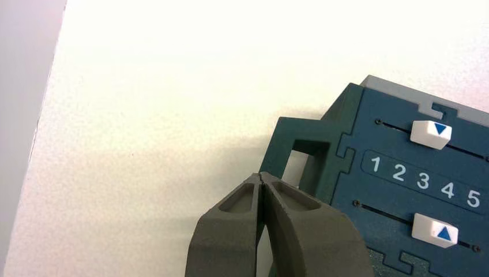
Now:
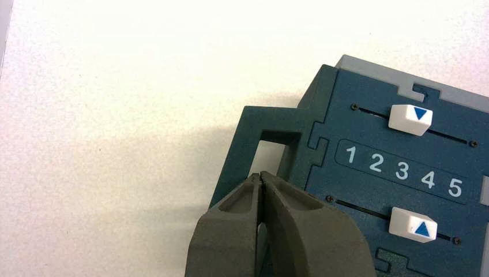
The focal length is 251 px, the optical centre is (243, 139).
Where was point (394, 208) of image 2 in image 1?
[416, 214]
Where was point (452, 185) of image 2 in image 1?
[471, 196]
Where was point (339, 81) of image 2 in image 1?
[365, 98]
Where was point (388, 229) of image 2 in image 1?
[411, 234]
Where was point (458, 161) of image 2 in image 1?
[475, 174]
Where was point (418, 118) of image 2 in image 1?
[439, 132]
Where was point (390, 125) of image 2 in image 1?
[411, 139]
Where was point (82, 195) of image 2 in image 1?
[114, 196]
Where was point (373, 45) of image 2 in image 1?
[390, 67]
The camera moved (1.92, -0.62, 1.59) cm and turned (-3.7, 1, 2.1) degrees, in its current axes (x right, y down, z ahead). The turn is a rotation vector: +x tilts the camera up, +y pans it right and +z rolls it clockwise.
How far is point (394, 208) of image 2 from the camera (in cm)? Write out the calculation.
In image 1: (416, 214)
Lens distortion: small
With the camera's turn undone = (416, 214) rotated by (3.7, -1, -2.1) degrees = (409, 190)
Disparity in y = 190 - 208 = -18 px
Pixels from centre = 190 - 139 = 51 px
Depth = (focal length * move down - pixels from centre * move ahead) / disparity = (251 * (-0.62) - 51 * 1.59) / (-18) = (-155.62 - 81.09) / (-18) = -236.71 / (-18) = 13.2 cm
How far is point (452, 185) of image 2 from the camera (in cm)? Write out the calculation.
In image 1: (471, 196)
Lens distortion: small
With the camera's turn undone = (471, 196) rotated by (3.7, -1, -2.1) degrees = (462, 170)
Disparity in y = 170 - 185 = -15 px
Pixels from centre = 170 - 139 = 31 px
Depth = (focal length * move down - pixels from centre * move ahead) / disparity = (251 * (-0.62) - 31 * 1.59) / (-15) = (-155.62 - 49.29) / (-15) = -204.91 / (-15) = 13.7 cm
